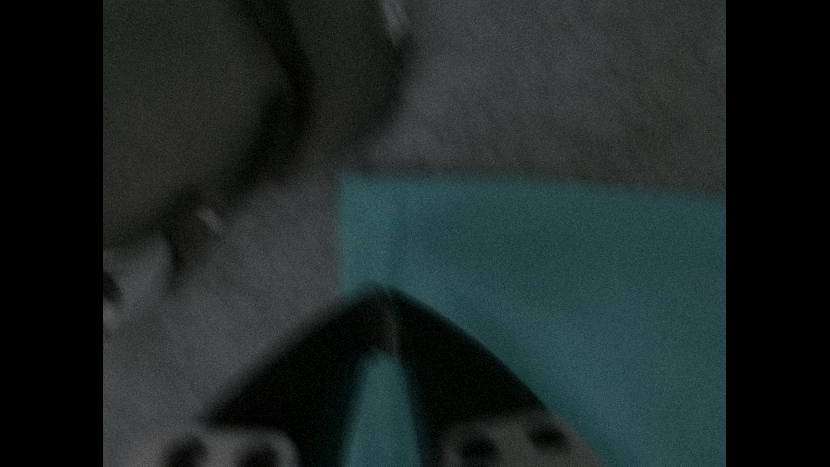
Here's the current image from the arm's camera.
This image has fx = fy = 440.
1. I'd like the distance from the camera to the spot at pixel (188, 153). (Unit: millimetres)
97 millimetres
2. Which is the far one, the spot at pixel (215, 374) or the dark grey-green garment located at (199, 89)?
the spot at pixel (215, 374)
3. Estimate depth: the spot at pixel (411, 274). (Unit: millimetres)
142 millimetres
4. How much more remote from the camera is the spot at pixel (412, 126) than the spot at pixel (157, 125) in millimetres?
43 millimetres
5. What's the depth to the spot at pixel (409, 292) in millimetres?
144 millimetres
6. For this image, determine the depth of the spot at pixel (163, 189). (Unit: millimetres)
99 millimetres
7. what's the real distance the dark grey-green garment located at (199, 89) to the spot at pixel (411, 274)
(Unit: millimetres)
80 millimetres
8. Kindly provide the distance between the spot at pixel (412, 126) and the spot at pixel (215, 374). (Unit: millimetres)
117 millimetres
